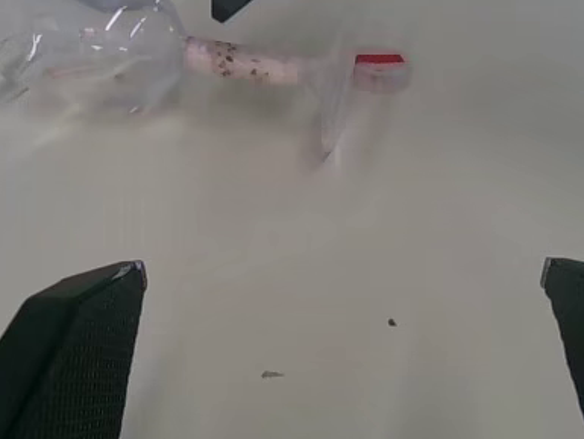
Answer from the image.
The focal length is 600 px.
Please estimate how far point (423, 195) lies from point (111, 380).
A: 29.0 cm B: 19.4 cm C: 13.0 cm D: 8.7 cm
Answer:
B
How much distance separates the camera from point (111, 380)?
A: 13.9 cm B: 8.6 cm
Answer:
B
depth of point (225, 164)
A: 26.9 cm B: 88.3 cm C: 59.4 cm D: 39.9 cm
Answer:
A
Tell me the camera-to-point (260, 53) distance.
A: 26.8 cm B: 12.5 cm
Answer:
A
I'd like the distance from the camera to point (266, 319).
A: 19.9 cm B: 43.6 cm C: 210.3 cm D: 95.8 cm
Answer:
A
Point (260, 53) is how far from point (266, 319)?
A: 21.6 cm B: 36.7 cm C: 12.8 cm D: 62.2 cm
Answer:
C
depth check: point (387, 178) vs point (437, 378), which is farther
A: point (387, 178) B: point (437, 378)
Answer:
A
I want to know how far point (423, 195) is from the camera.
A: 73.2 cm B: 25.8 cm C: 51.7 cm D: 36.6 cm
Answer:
B
